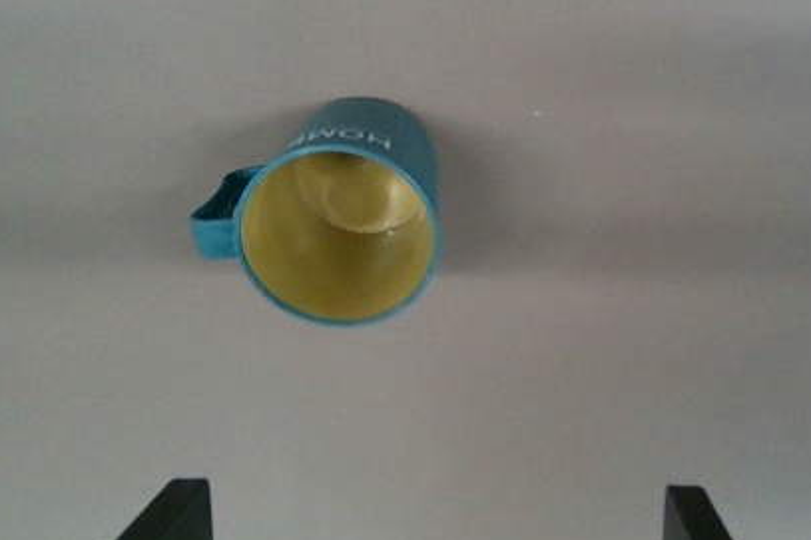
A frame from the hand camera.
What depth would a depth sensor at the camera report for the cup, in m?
0.412 m

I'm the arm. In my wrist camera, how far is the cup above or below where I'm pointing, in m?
Up by 0.027 m

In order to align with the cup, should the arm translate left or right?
Left

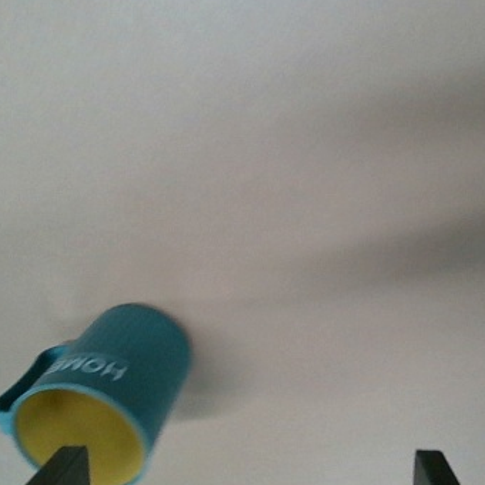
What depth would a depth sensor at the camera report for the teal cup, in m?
0.286 m

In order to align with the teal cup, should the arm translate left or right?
Left

